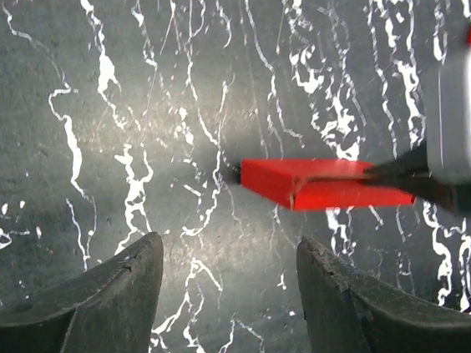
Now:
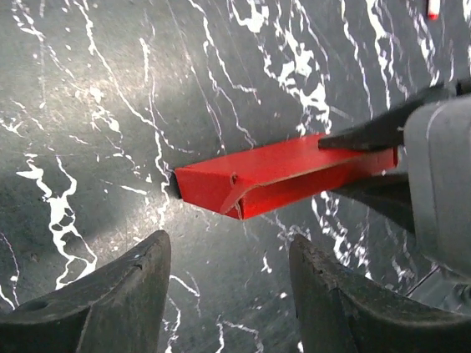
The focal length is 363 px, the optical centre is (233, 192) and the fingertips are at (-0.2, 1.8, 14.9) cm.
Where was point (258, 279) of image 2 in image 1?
[273, 292]
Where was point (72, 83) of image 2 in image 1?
[168, 102]
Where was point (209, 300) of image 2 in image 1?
[228, 297]
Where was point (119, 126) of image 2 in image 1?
[192, 140]
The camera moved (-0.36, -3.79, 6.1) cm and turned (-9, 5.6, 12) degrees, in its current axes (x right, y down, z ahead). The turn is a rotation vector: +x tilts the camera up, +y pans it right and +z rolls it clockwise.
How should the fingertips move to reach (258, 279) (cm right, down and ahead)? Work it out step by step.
In image 1: (273, 292)
Lens distortion: small
With the camera's turn undone = (273, 292) rotated by (9, -5.6, -12) degrees = (250, 226)
Disparity in y = 226 - 279 = -53 px
Pixels from centre = 226 - 192 = 34 px
Depth = (focal length * move down - pixels from centre * move ahead) / disparity = (363 * (-3.79) - 34 * 6.1) / (-53) = (-1375.77 - 207.4) / (-53) = -1583.17 / (-53) = 29.9 cm
Right of the camera = (x - centre x) * depth / focal length = (258 - 233) * 29.9 / 363 = 2.1 cm
Down from the camera = (y - centre y) * depth / focal length = (279 - 192) * 29.9 / 363 = 7.2 cm
Offset = (right, down, depth) - fingertips = (2.1, 7.2, 29.9) - (-0.2, 1.8, 14.9) = (2.3, 5.4, 15.0) cm
Between the fingers? no
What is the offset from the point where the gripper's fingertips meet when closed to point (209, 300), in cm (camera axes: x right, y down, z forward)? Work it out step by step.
In image 1: (228, 297)
Lens distortion: small
With the camera's turn undone = (228, 297) rotated by (9, -5.6, -12) degrees = (209, 240)
Disparity in y = 240 - 300 = -60 px
Pixels from centre = 240 - 192 = 48 px
Depth = (focal length * move down - pixels from centre * move ahead) / disparity = (363 * (-3.79) - 48 * 6.1) / (-60) = (-1375.77 - 292.8) / (-60) = -1668.57 / (-60) = 27.8 cm
Right of the camera = (x - centre x) * depth / focal length = (209 - 233) * 27.8 / 363 = -1.8 cm
Down from the camera = (y - centre y) * depth / focal length = (300 - 192) * 27.8 / 363 = 8.3 cm
Offset = (right, down, depth) - fingertips = (-1.8, 8.3, 27.8) - (-0.2, 1.8, 14.9) = (-1.6, 6.5, 12.9) cm
Between the fingers? no
